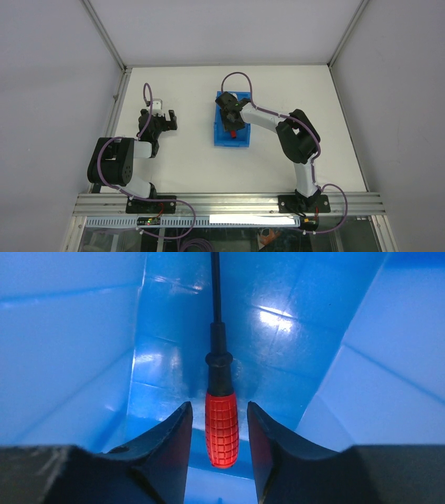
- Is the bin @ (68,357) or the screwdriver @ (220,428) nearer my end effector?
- The screwdriver
